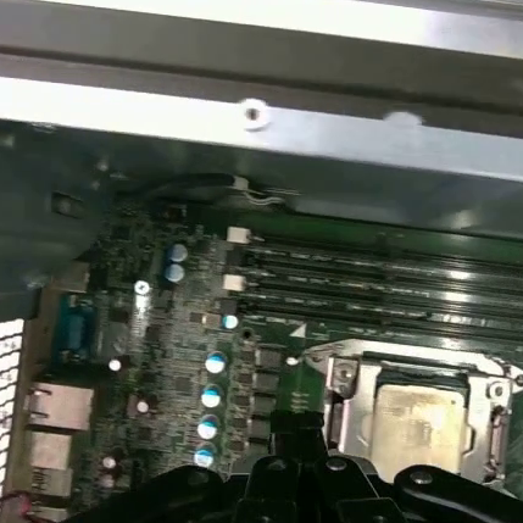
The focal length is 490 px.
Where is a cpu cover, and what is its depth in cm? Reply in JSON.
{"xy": [344, 417], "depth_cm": 21.3}
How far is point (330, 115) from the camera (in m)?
0.07
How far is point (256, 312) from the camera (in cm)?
21.8
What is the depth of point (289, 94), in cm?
7.4
